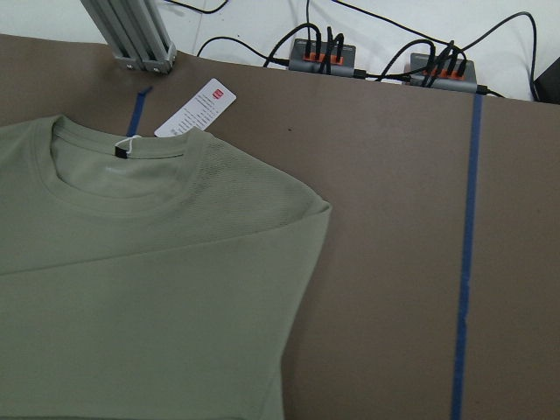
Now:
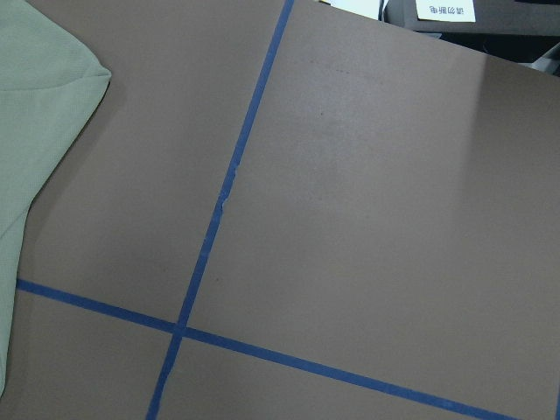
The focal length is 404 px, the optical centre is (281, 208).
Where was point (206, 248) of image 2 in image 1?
[459, 369]
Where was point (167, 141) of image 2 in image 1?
[395, 262]
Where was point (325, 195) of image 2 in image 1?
out of view
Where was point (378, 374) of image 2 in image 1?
out of view
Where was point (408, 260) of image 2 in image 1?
out of view
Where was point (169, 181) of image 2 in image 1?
[406, 304]
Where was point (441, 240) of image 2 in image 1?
out of view
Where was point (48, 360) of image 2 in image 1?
out of view
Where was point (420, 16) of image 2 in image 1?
out of view
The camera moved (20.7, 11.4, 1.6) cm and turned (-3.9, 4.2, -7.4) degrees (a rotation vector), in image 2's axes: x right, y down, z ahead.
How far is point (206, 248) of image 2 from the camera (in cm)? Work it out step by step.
Same point in image 1: (459, 369)
Lens distortion: small
With the camera's turn undone = (459, 369) rotated by (3.9, -4.2, 7.4) degrees = (402, 353)
Parallax in x = 402 - 206 = 196 px
Pixels from centre = 402 - 281 = 121 px
Depth = (focal length * move right - pixels from centre * move ahead) / parallax = (404 * 20.7 - 121 * 1.6) / 196 = (8362.8 - 193.6) / 196 = 8169.2 / 196 = 41.7 cm
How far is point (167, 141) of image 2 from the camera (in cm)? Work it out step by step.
Same point in image 1: (395, 262)
Lens distortion: small
With the camera's turn undone = (395, 262) rotated by (3.9, -4.2, 7.4) degrees = (357, 246)
Parallax in x = 357 - 167 = 190 px
Pixels from centre = 357 - 281 = 76 px
Depth = (focal length * move right - pixels from centre * move ahead) / parallax = (404 * 20.7 - 76 * 1.6) / 190 = (8362.8 - 121.6) / 190 = 8241.2 / 190 = 43.4 cm
